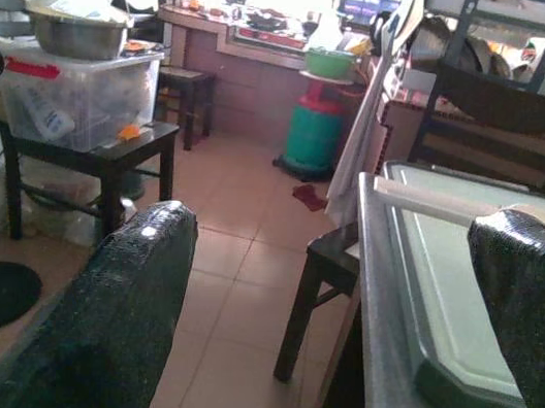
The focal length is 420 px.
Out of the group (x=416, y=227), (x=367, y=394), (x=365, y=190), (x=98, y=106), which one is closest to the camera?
(x=367, y=394)

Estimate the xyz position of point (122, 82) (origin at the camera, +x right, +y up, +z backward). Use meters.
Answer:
(-0.429, 0.348, -1.210)

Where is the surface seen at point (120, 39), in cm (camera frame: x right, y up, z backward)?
(-41.9, 45.4, -116.2)

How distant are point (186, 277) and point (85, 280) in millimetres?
34

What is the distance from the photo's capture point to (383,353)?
0.27m

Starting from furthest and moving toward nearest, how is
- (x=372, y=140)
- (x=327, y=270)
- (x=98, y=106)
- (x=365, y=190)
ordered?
(x=372, y=140) > (x=98, y=106) > (x=327, y=270) > (x=365, y=190)

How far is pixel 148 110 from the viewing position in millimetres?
1404

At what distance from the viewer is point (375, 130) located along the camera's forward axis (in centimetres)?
138.1

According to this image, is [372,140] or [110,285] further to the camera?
[372,140]

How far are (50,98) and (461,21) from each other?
1.11 m

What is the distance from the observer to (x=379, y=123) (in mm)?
1348

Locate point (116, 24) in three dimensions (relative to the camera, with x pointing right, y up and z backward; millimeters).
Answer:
(-415, 480, -1122)

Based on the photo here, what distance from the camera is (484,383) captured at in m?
0.23

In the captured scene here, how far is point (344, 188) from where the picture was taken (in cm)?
152.1

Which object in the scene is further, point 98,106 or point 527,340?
point 98,106

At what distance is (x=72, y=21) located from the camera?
106.6cm

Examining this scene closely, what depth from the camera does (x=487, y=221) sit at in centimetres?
9.4

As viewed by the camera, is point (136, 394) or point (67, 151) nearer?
point (136, 394)

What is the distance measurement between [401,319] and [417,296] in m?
0.02

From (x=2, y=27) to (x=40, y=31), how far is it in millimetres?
180

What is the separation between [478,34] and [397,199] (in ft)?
3.88

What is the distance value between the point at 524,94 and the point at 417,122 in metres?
0.29

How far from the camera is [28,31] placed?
1277mm
